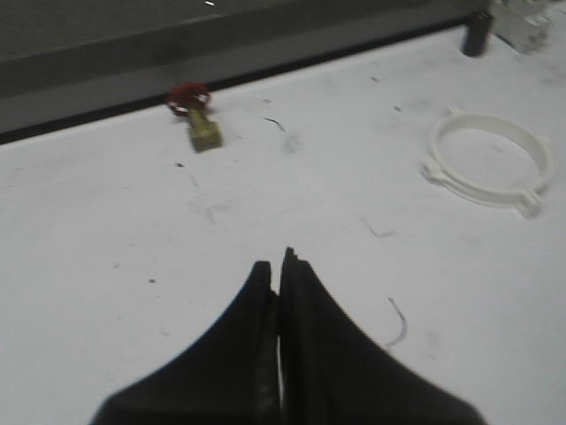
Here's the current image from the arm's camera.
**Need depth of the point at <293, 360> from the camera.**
8.6 centimetres

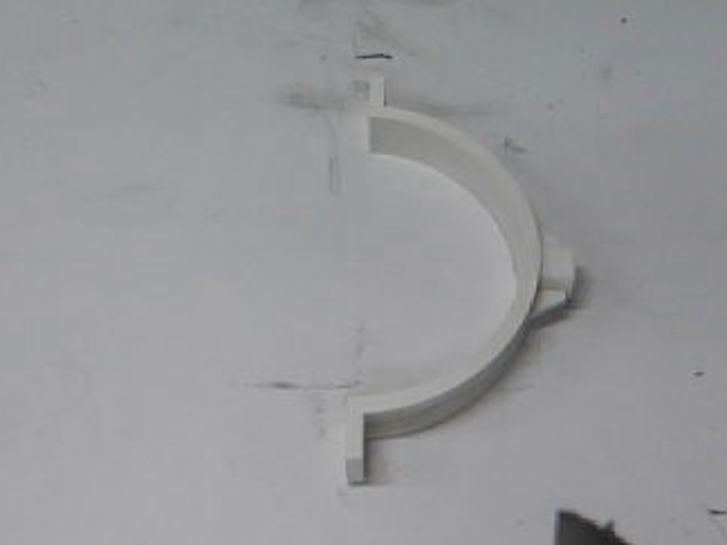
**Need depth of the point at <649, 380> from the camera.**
36.1 centimetres

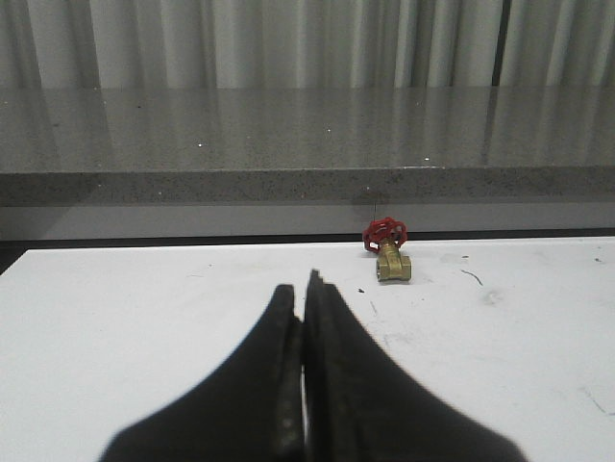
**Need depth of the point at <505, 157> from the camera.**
58.3 centimetres

